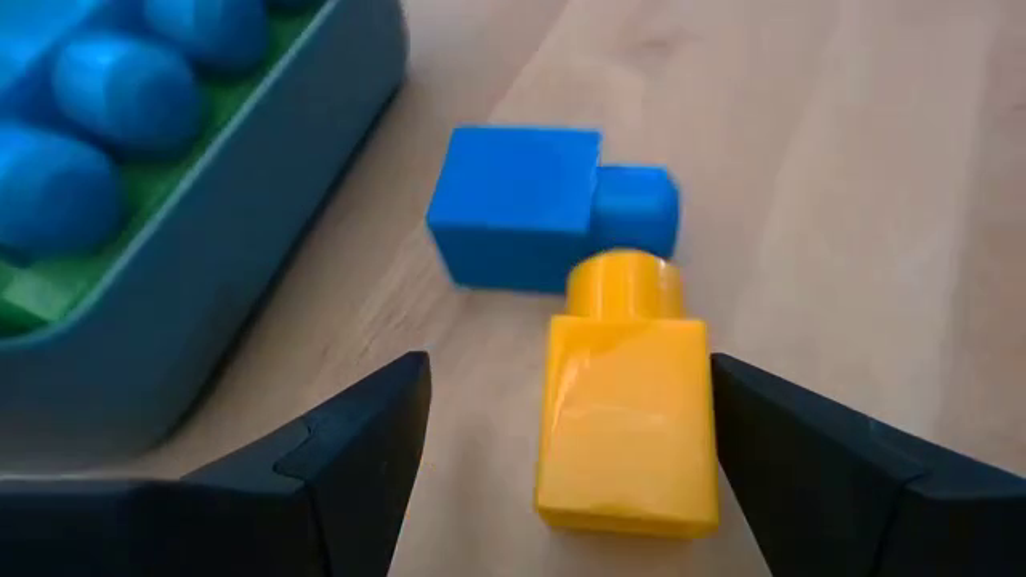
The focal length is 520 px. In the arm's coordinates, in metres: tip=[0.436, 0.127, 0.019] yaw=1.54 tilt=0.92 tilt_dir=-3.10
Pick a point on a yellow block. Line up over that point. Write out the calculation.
Yellow block: at (626, 417)
Where the gripper would land: (565, 384)
Gap right in the picture ≈ 0.011 m
Gap up in the picture ≈ -0.011 m
Picture right, in the arm's axes = (cos(yaw), sin(yaw)) = (cos(1.54), sin(1.54)) = (0.031, 1.000)
Picture up, in the arm's axes = (-sin(yaw), cos(yaw)) = (-1.000, 0.031)
Move = gap right × picture right + gap up × picture up = 0.011 × (0.031, 1.000) + (-0.011) × (-1.000, 0.031) = (0.011, 0.011) m
Goal = tip + move = (0.436, 0.127) + (0.011, 0.011) = (0.447, 0.138) m
Length of the move = √(0.011² + 0.011²) = 0.016 m
Already lined up (within 0.02 m)? 0.016 < 0.02, so yes
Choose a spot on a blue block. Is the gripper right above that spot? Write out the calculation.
Blue block: at (517, 209)
Where the gripper would land: (565, 384)
Gap right in the picture ≈ -0.008 m
Gap up in the picture ≈ 0.040 m
Picture right, in the arm's axes = (cos(yaw), sin(yaw)) = (cos(1.54), sin(1.54)) = (0.031, 1.000)
Picture up, in the arm's axes = (-sin(yaw), cos(yaw)) = (-1.000, 0.031)
Move = gap right × picture right + gap up × picture up = -0.008 × (0.031, 1.000) + 0.040 × (-1.000, 0.031) = (-0.040, -0.007) m
Goal = tip + move = (0.436, 0.127) + (-0.040, -0.007) = (0.396, 0.120) m
Length of the move = √((-0.040)² + (-0.007)²) = 0.041 m
Lined up (within 0.02 m)? 0.041 ≥ 0.02, so no
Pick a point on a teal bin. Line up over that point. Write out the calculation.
Teal bin: at (241, 209)
Where the gripper would land: (565, 384)
Gap right in the picture ≈ -0.076 m
Gap up in the picture ≈ 0.044 m
Picture right, in the arm's axes = (cos(yaw), sin(yaw)) = (cos(1.54), sin(1.54)) = (0.031, 1.000)
Picture up, in the arm's axes = (-sin(yaw), cos(yaw)) = (-1.000, 0.031)
Move = gap right × picture right + gap up × picture up = -0.076 × (0.031, 1.000) + 0.044 × (-1.000, 0.031) = (-0.046, -0.075) m
Goal = tip + move = (0.436, 0.127) + (-0.046, -0.075) = (0.390, 0.052) m
Length of the move = √((-0.046)² + (-0.075)²) = 0.088 m
Already lined up (within 0.02 m)? 0.088 ≥ 0.02, so no
